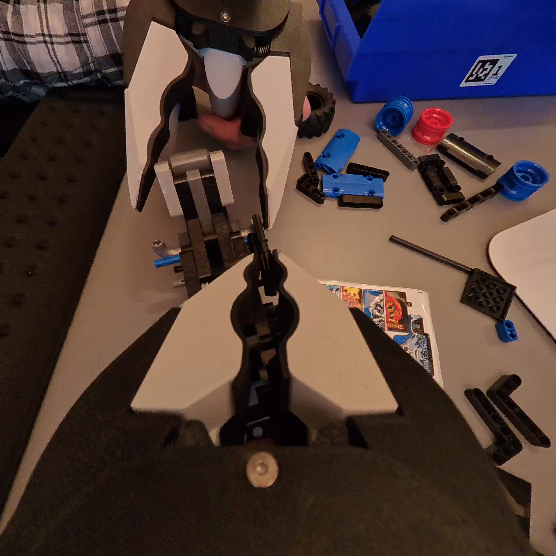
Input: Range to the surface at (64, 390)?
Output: 17.2 centimetres
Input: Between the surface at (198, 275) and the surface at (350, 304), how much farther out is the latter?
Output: 6.0 centimetres
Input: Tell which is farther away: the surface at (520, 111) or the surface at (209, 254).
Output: the surface at (520, 111)
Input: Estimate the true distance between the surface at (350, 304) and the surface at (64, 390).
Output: 20.9 centimetres
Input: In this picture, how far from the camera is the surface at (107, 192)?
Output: 23.1 centimetres
